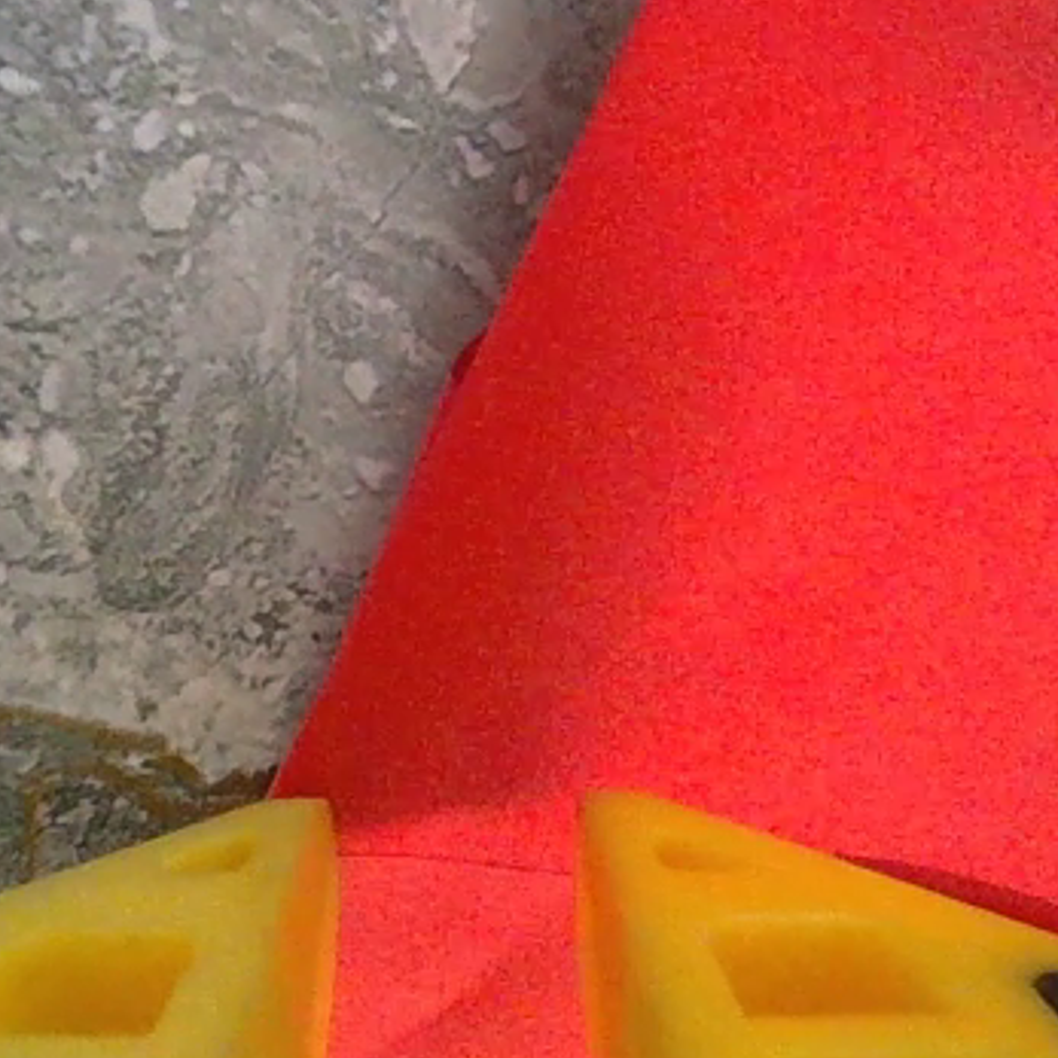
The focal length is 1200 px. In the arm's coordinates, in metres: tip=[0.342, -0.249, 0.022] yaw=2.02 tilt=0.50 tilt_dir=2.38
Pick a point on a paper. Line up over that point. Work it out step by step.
Paper: at (904, 288)
Where the gripper would land: (433, 845)
Offset right in the image ~ 0.044 m
Offset up in the image ~ 0.041 m
Image right, in the arm's axes = (cos(yaw), sin(yaw)) = (cos(2.02), sin(2.02)) = (-0.434, 0.901)
Image up, in the arm's axes = (-sin(yaw), cos(yaw)) = (-0.901, -0.434)
Move = offset right * image right + offset up * image up = 0.044 * (-0.434, 0.901) + 0.041 * (-0.901, -0.434) = (-0.056, 0.022) m
New position = tip + move = (0.342, -0.249) + (-0.056, 0.022) = (0.286, -0.227) m
Length of the move = sqrt((-0.056)**2 + 0.022**2) = 0.060 m
Lined up to begin with (within 0.02 m)? 0.060 >= 0.02, so no
